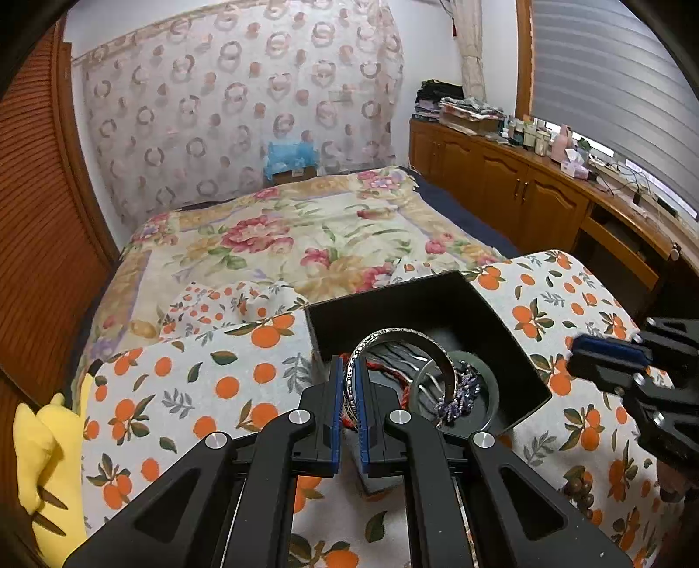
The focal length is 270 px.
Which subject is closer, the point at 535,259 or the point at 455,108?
the point at 535,259

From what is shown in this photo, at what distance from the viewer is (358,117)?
164.2 centimetres

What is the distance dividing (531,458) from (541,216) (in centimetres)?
135.2

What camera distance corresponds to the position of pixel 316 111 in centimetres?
155.7

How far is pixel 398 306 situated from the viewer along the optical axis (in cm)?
20.7

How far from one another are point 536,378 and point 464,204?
5.683 ft

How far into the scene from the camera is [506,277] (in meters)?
0.282

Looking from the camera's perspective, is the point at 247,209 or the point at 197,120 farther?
the point at 197,120

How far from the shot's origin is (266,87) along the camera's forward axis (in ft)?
4.336

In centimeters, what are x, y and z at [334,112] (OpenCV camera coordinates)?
(-10.5, -132.1, 158.6)

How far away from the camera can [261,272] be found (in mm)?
749

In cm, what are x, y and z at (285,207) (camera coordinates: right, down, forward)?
(-26.9, -38.2, 107.4)

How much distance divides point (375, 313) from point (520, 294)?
18.9 centimetres

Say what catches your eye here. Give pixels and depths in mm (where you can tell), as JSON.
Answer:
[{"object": "silver bangle", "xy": [406, 350]}, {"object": "box", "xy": [516, 345], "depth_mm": 155}, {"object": "pale green jade bangle", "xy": [489, 393]}, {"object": "red braided cord", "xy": [385, 369]}, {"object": "floral quilt", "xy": [284, 236], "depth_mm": 898}, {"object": "white cloth", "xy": [219, 380], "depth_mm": 202}]

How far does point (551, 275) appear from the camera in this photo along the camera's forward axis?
0.945 ft

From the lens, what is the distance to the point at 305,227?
3.061 feet

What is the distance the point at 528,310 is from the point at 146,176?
7.029 feet

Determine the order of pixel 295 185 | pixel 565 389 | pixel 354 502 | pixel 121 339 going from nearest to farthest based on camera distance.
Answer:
pixel 354 502 → pixel 565 389 → pixel 121 339 → pixel 295 185
